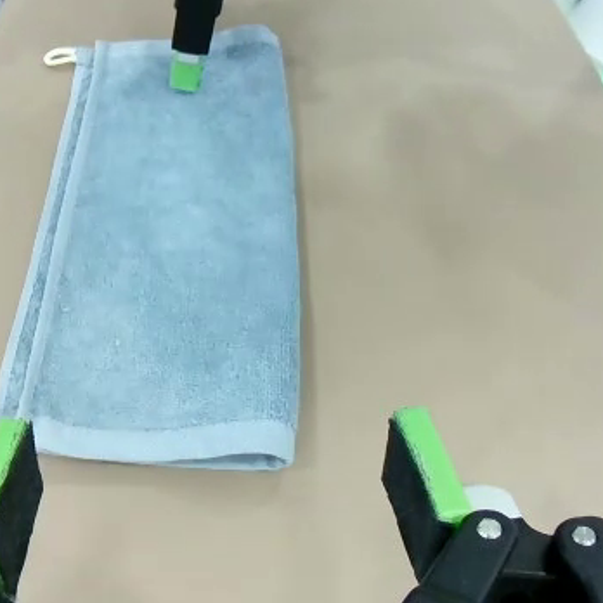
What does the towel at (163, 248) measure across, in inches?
6.9 inches
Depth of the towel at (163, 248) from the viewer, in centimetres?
40.8 centimetres
